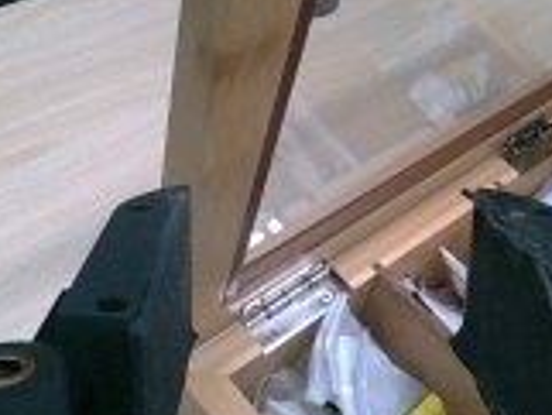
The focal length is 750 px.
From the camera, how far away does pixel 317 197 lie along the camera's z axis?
24.0 centimetres

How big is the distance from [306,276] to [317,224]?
1.8cm

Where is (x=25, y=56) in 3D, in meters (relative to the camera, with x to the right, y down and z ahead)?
(-0.140, -0.084, 0.416)

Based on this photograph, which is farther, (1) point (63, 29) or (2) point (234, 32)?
(1) point (63, 29)

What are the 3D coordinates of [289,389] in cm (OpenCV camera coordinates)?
(0.4, 5.7, 23.4)

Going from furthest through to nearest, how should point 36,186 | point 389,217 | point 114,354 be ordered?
point 36,186 > point 389,217 > point 114,354

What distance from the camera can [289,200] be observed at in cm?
23.1

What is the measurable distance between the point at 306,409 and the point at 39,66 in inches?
10.78

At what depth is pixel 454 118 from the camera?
277 mm

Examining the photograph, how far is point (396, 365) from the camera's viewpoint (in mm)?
248

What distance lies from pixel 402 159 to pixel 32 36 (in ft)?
0.85

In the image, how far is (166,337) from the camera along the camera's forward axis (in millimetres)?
84

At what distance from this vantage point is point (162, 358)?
0.08m

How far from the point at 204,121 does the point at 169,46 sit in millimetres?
288

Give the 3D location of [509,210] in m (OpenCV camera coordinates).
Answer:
(0.031, 0.000, 0.101)

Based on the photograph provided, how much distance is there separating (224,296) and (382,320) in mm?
64

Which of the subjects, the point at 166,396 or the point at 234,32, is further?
the point at 234,32

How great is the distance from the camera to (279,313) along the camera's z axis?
240mm

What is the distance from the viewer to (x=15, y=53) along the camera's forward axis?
41.6 centimetres

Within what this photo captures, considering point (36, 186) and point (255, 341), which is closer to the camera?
point (255, 341)

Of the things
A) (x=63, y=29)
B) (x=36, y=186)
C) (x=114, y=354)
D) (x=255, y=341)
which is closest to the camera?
(x=114, y=354)

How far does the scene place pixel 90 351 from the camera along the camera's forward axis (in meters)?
0.07
